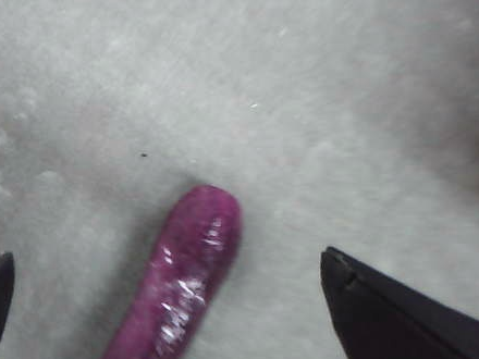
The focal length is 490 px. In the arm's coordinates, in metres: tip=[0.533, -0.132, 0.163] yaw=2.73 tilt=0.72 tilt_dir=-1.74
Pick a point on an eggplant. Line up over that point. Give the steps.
Eggplant: at (172, 318)
Spot straight below the gripper: (224, 301)
Offset right in the picture ≈ -0.022 m
Offset up in the picture ≈ -0.010 m
Picture right, in the arm's axes = (cos(yaw), sin(yaw)) = (cos(2.73), sin(2.73)) = (-0.916, 0.400)
Picture up, in the arm's axes = (-sin(yaw), cos(yaw)) = (-0.400, -0.916)
Move = offset right * picture right + offset up * picture up = -0.022 * (-0.916, 0.400) + (-0.010) * (-0.400, -0.916) = (0.024, 0.000) m
New position = tip + move = (0.533, -0.132) + (0.024, 0.000) = (0.557, -0.132) m
Length of the move = sqrt(0.024^2 + 0.000^2) = 0.024 m
Lined up to begin with (within 0.02 m)? 0.024 >= 0.02, so no
